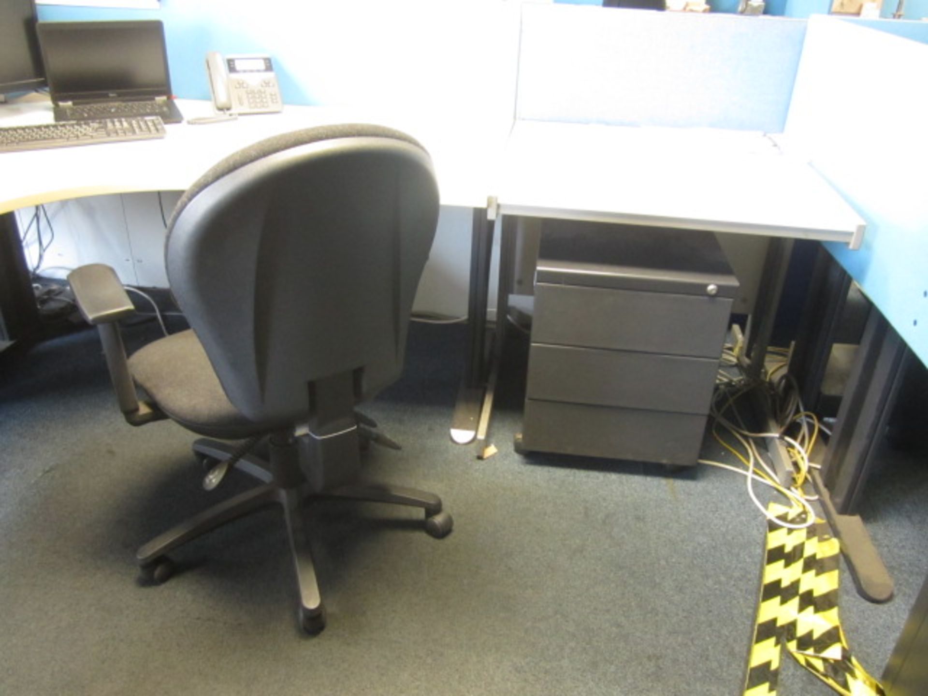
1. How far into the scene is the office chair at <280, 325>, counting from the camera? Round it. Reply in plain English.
I'd estimate 200 cm.
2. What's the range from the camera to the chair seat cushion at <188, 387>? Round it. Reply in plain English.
Depth: 221 cm.
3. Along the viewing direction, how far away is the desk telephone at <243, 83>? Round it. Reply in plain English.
The camera is 296 cm from the desk telephone at <243, 83>.
